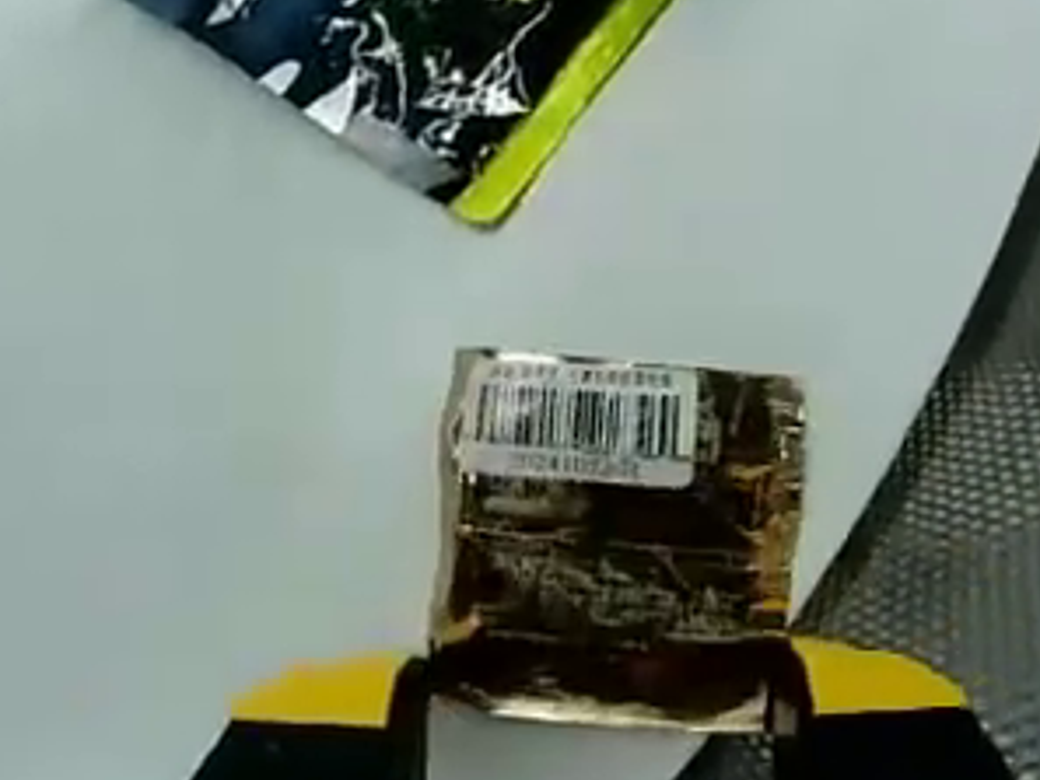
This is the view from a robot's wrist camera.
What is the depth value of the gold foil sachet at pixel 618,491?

About 4.7 inches from the camera.

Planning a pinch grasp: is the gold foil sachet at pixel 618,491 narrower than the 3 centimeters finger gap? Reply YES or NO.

NO.

